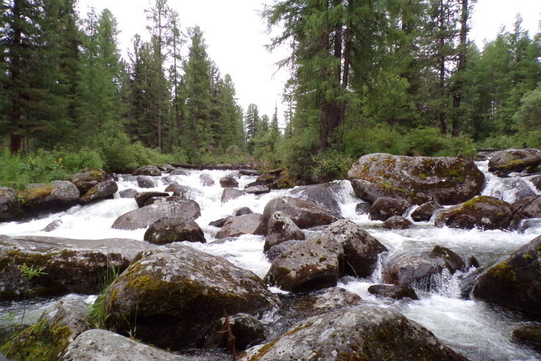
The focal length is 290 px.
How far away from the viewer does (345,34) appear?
15.2 metres

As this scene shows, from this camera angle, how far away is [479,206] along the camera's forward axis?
8.51 metres

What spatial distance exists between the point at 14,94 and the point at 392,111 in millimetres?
24181

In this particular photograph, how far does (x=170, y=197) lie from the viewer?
39.0ft

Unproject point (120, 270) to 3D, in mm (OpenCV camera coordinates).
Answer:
(-2619, 1559, 4961)

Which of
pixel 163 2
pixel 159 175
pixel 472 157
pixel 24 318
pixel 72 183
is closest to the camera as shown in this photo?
pixel 24 318

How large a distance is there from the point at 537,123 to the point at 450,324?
85.4 ft

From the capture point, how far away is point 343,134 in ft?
51.1

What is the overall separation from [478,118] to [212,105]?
1332 inches

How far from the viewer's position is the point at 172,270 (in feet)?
11.4

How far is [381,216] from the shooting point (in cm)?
1026

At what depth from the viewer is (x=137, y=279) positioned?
10.9 ft

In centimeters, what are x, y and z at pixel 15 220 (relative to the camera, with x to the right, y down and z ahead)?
(-936, 146, 1048)

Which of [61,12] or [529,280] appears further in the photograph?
[61,12]

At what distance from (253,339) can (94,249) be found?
3.54 meters

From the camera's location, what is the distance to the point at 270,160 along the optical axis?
1906 cm

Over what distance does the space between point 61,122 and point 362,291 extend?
70.2 feet

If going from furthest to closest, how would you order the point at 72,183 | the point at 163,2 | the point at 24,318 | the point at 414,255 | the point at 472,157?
1. the point at 163,2
2. the point at 472,157
3. the point at 72,183
4. the point at 414,255
5. the point at 24,318

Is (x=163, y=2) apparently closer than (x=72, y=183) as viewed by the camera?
No

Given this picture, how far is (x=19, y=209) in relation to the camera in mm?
10617

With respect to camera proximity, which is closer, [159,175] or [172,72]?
[159,175]

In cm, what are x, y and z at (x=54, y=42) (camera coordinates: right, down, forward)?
(-1403, -894, 1852)

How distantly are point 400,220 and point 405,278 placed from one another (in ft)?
13.3
